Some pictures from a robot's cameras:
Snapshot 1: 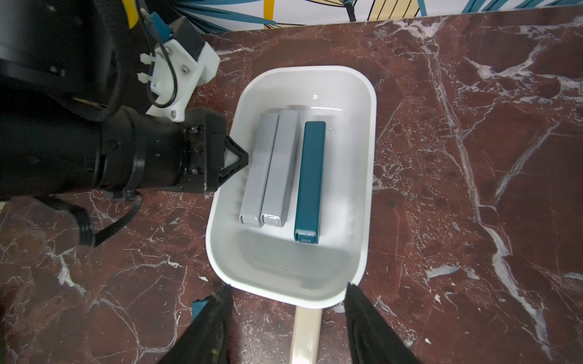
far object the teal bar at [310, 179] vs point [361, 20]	point [361, 20]
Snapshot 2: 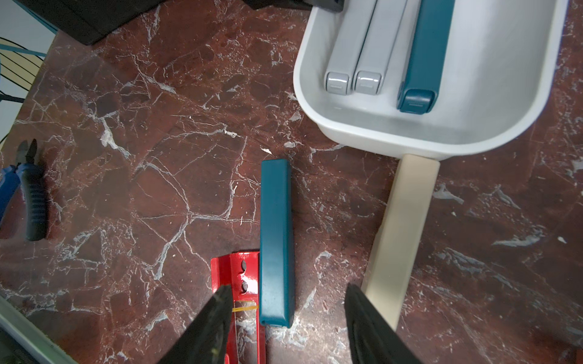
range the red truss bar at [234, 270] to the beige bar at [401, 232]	7 in
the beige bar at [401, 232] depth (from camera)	6 in
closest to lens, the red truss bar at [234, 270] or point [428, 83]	point [428, 83]
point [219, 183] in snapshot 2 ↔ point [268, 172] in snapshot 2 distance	3 in
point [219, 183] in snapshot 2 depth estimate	10 in
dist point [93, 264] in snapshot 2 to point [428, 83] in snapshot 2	17 in
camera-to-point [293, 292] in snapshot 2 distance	8 in
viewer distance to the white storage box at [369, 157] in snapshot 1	8 in
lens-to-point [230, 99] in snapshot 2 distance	10 in
